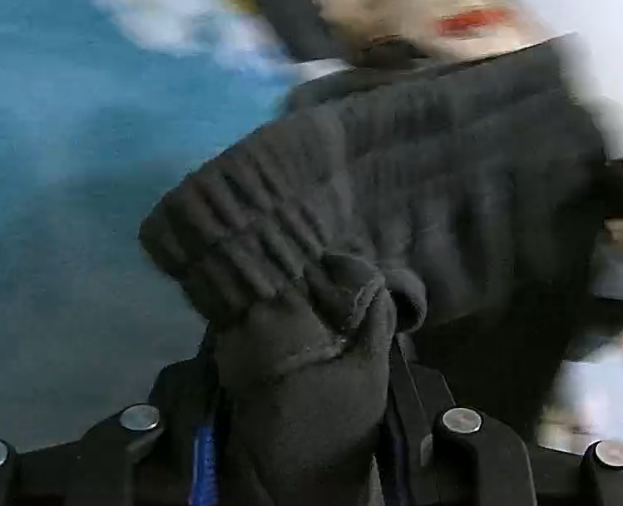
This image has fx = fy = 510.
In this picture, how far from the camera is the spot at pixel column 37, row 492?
It's about 6.6 centimetres away.
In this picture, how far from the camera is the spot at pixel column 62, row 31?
It's about 23.7 centimetres away.
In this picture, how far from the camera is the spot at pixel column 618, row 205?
It's about 18.8 centimetres away.
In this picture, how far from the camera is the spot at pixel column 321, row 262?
It's about 10.8 centimetres away.
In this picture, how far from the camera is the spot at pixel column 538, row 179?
It's about 17.3 centimetres away.
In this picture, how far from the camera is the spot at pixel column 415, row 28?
It's about 41.3 centimetres away.
